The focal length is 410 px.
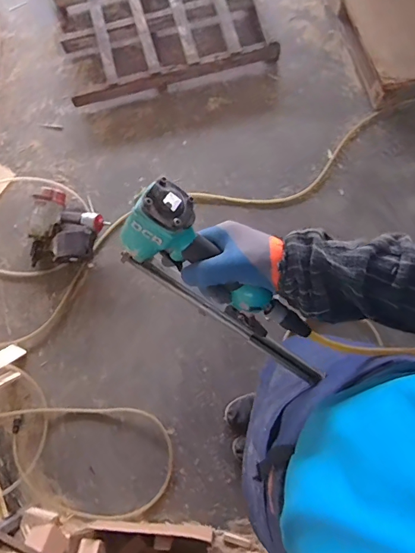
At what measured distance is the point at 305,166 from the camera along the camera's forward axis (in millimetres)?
1714

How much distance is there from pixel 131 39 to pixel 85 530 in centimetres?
196.0

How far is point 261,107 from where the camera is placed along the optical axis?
72.41 inches

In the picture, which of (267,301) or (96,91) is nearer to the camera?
(267,301)

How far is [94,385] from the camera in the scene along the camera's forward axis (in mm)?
1512

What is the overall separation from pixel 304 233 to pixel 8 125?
1.751m

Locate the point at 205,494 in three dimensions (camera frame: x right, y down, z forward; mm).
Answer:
(-7, 746, 1408)

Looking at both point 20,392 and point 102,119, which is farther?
point 102,119

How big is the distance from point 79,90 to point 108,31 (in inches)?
12.36

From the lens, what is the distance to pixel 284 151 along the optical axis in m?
1.725

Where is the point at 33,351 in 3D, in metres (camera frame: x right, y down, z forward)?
(-0.629, 0.272, 1.487)

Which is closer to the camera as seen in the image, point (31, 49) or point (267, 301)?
point (267, 301)

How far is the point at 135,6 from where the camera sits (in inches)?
71.60

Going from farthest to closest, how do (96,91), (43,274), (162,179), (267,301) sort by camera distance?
1. (96,91)
2. (43,274)
3. (267,301)
4. (162,179)

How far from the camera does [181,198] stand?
0.442 metres

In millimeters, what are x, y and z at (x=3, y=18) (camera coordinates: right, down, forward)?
(-951, -1202, 1914)

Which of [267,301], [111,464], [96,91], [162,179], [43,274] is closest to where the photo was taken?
[162,179]

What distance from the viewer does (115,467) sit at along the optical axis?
1429mm

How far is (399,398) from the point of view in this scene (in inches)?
13.75

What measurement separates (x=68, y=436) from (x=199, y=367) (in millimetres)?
521

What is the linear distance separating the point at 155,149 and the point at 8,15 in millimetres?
980

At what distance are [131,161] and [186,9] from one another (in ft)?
2.347

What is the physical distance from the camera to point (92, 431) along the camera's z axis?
1.455m
